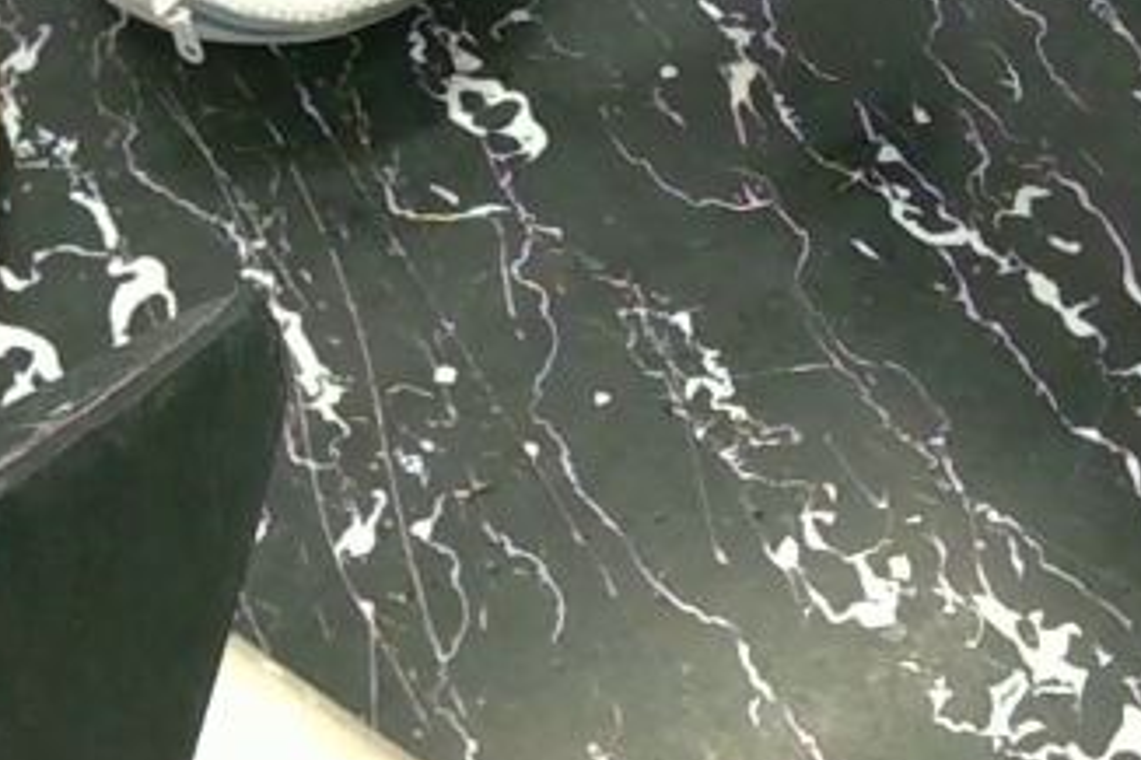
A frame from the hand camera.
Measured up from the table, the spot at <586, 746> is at 0.000 m.
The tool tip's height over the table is 0.301 m.
